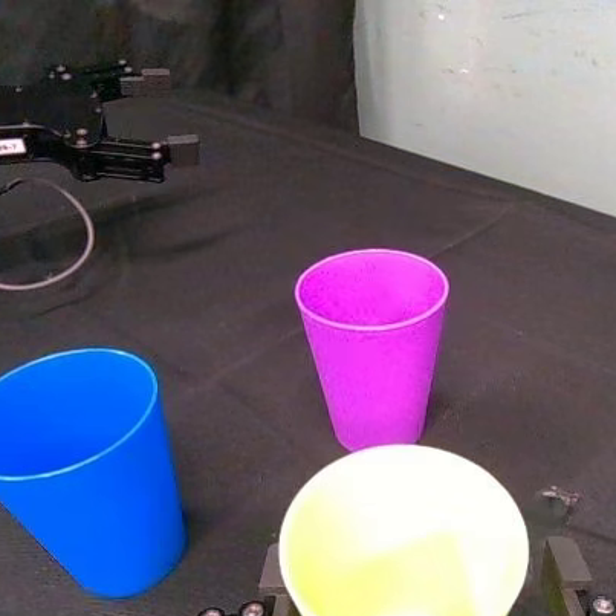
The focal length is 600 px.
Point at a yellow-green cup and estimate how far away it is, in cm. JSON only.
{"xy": [402, 541], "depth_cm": 19.1}
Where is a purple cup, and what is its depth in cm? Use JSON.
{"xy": [372, 304], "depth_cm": 29.0}
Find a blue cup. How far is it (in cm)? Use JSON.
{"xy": [63, 439], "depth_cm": 23.1}
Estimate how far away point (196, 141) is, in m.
0.379
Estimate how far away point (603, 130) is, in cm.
72.5
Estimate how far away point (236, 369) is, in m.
0.341
